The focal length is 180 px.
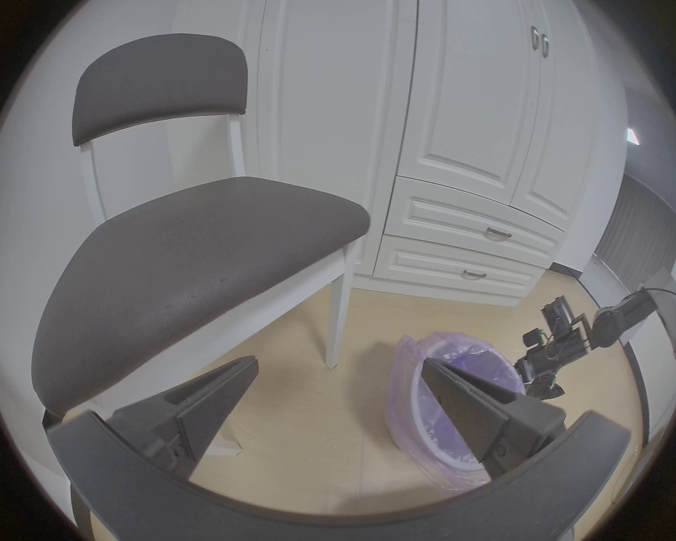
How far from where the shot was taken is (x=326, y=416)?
371 millimetres

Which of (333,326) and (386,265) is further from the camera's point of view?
(386,265)

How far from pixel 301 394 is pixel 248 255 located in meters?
0.440

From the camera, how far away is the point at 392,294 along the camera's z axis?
2.391ft

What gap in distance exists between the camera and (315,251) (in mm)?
151

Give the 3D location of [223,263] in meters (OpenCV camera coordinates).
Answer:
(-0.076, -0.005, 0.109)

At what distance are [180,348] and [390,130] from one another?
0.562 metres

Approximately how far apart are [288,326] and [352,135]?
23.39 inches

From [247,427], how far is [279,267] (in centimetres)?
45.6

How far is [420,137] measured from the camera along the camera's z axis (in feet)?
1.252

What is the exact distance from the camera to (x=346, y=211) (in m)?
0.204

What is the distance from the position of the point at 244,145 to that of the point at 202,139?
0.161 metres

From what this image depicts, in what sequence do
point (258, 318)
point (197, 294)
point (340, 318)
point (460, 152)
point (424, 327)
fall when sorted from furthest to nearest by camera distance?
point (424, 327) > point (460, 152) > point (340, 318) > point (258, 318) > point (197, 294)

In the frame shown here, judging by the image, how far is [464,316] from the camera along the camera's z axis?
0.655 metres

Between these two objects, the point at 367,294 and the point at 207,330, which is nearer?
the point at 207,330

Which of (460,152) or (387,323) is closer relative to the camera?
(460,152)

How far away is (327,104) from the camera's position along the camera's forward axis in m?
0.362

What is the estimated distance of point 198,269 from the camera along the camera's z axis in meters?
0.102

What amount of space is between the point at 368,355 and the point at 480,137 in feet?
2.314

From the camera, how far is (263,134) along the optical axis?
42.1 cm

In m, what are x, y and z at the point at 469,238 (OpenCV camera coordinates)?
(0.440, -0.111, 0.523)

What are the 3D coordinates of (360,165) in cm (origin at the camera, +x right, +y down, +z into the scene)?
(6.1, -28.9, 45.2)

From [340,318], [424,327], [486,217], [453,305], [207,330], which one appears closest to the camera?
[207,330]
